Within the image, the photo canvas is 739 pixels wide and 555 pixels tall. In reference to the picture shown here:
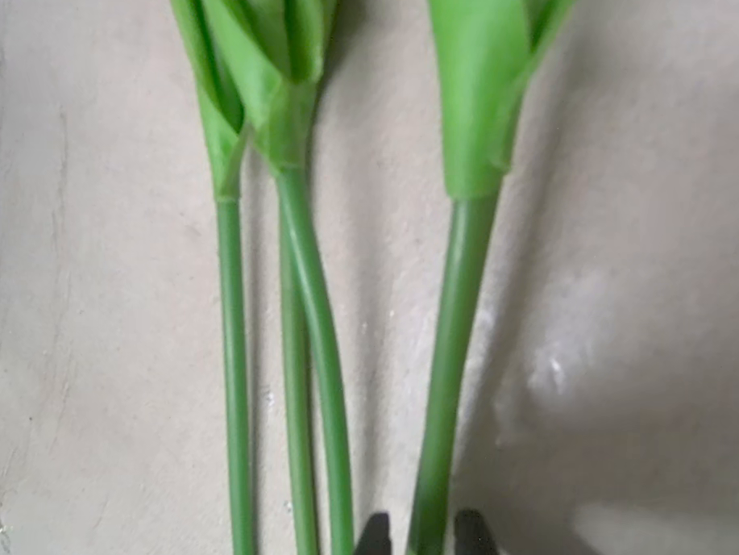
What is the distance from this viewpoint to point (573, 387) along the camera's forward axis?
91 millimetres

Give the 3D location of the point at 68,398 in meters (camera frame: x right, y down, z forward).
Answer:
(-0.102, 0.038, 0.202)

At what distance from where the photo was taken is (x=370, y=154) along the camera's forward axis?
0.350 ft

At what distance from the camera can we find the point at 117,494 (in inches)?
7.62

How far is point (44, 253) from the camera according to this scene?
19.5 cm

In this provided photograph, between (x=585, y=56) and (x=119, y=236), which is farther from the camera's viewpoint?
(x=119, y=236)

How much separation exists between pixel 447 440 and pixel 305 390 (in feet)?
0.14

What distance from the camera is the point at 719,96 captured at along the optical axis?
0.07 meters

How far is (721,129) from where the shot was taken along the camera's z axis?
7.0 cm

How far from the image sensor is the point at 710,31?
0.226 ft

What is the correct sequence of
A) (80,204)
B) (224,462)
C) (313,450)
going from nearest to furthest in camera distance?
(313,450), (224,462), (80,204)

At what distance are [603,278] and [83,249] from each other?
15.7 cm

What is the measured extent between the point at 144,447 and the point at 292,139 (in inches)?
4.79

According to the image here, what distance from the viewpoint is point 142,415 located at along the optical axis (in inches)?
6.91

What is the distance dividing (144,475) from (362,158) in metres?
0.13

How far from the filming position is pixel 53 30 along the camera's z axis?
0.17 m

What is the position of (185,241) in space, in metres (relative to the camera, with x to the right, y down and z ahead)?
(-0.047, -0.009, 0.148)

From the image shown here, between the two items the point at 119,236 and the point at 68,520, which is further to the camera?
the point at 68,520

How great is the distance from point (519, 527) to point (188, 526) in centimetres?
10.9

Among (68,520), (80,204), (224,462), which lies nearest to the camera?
(224,462)

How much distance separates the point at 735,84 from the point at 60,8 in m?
0.17

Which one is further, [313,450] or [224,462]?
[224,462]

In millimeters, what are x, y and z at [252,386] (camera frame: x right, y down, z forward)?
(-28, 25, 142)
